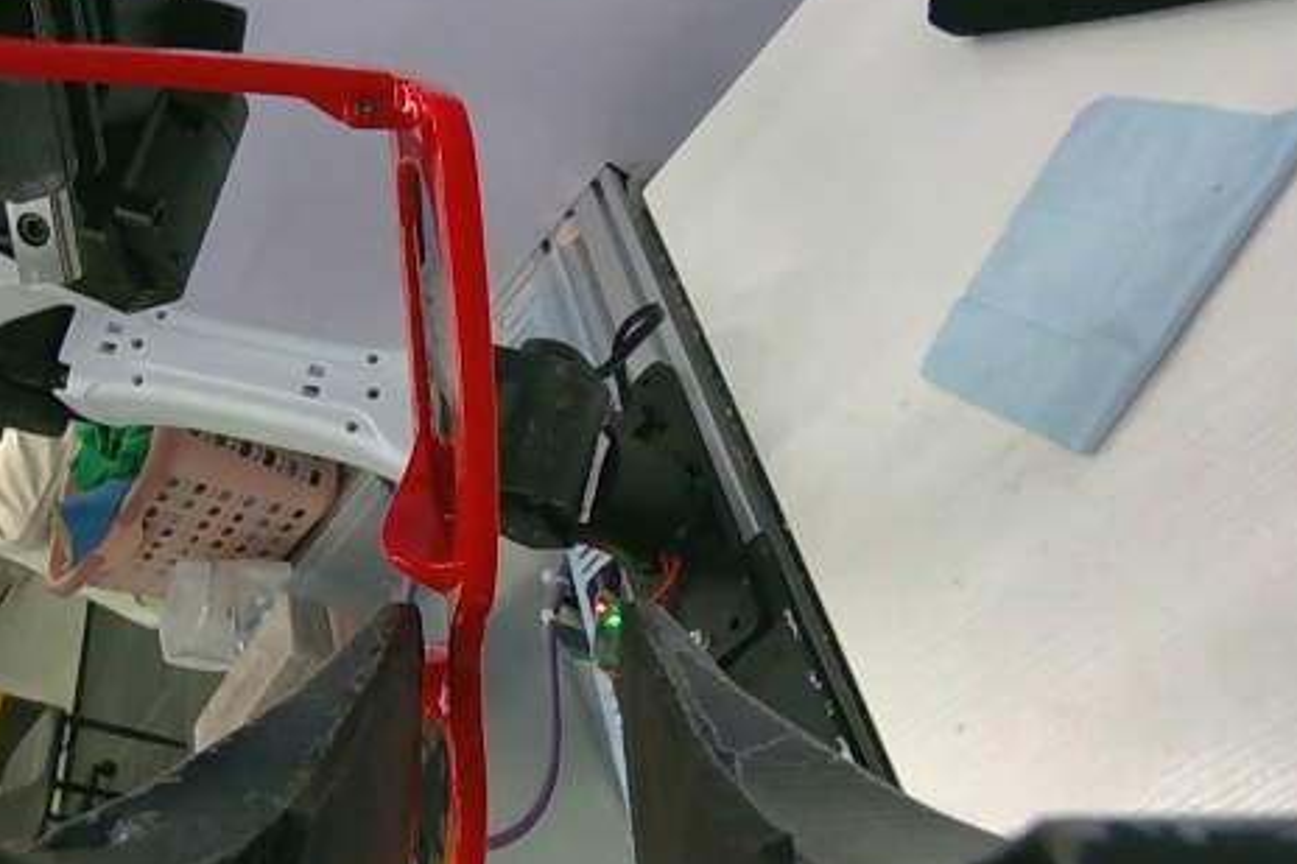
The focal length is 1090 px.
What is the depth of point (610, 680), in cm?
58.7
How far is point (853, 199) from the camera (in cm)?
56.3
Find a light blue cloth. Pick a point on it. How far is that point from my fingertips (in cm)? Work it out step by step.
Where the fingertips would meet: at (520, 622), depth ≈ 14.9 cm
Light blue cloth: at (1153, 188), depth ≈ 42.3 cm
Forward = object depth - fingertip depth = 42.3 - 14.9 = 27.4 cm
Right of the fingertips ≈ 24.4 cm
Down from the fingertips ≈ -13.8 cm
Total distance = √(forward² + right² + down²) = √(27.4² + 24.4² + (-13.8)²) = 39.2 cm
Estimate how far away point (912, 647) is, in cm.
44.5
